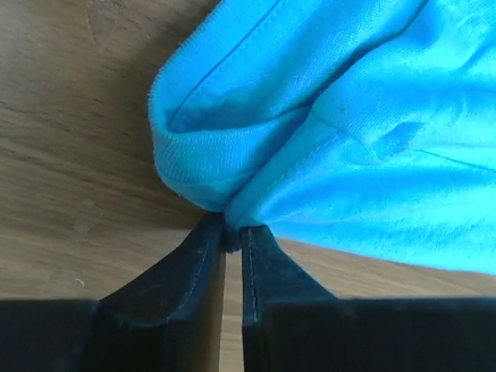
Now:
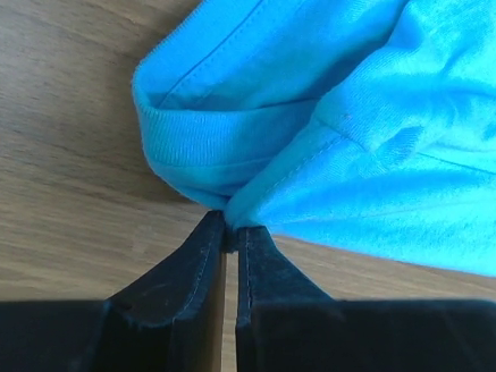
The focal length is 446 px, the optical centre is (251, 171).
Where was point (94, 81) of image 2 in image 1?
[32, 14]
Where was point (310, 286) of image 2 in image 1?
on the gripper
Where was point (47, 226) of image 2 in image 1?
out of view
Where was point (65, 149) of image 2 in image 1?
out of view
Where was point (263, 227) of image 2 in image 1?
on the gripper
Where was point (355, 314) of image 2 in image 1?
on the gripper
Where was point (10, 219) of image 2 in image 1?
out of view
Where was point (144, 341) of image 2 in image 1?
on the gripper
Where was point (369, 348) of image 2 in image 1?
on the gripper
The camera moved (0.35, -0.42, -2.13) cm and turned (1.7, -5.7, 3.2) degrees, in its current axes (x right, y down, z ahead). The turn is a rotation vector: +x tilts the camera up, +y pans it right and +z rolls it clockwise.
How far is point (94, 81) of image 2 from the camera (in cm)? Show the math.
Match in image 1: (32, 14)
Lens distortion: small
Corrected for the turn = (32, 14) rotated by (-1.7, 5.7, -3.2) degrees = (79, 46)
Parallax in y = 46 - 81 = -35 px
Pixels from centre = 46 - 171 = -125 px
Depth = (focal length × move down - pixels from centre × move ahead) / parallax = (446 × (-0.42) - (-125) × (-2.13)) / (-35) = (-187.32 - 266.25) / (-35) = -453.57 / (-35) = 13.0 cm
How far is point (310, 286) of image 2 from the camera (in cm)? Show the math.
Match in image 1: it moves with the camera, so can't triangulate
Depth by eye ≈ 8.7 cm
